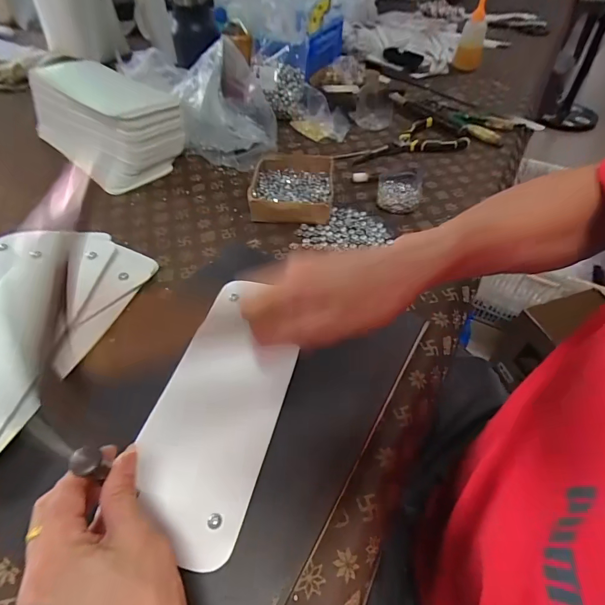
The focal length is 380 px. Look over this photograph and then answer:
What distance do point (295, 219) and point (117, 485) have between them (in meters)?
0.417

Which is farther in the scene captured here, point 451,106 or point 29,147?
point 451,106

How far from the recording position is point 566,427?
0.796 feet

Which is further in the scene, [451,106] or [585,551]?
[451,106]

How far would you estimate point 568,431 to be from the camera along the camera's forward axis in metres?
0.239

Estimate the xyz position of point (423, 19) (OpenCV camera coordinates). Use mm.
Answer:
(404, -948, 1290)

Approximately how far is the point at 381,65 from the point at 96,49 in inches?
29.08

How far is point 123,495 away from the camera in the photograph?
27.0 cm

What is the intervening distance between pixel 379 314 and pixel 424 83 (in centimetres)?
93.8

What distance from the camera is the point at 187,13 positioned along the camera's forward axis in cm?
73.2

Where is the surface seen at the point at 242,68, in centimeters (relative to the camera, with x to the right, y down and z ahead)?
(-9.8, -38.6, 63.5)

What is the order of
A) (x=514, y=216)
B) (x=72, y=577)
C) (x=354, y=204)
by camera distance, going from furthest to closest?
(x=354, y=204) > (x=514, y=216) > (x=72, y=577)

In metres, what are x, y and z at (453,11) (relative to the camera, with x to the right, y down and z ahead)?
(0.565, -1.091, 1.440)

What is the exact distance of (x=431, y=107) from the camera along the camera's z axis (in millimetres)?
861

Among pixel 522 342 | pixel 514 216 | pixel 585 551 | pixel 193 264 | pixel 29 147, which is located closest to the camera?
pixel 585 551

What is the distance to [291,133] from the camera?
2.551 ft

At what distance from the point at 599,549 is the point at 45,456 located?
1.349 ft

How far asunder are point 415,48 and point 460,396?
1.028m

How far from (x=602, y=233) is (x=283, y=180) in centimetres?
44.8

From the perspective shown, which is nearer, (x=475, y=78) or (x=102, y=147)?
(x=102, y=147)

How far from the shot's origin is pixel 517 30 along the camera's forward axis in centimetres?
134.3

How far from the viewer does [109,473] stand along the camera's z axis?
27.4 cm

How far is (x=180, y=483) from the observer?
336mm
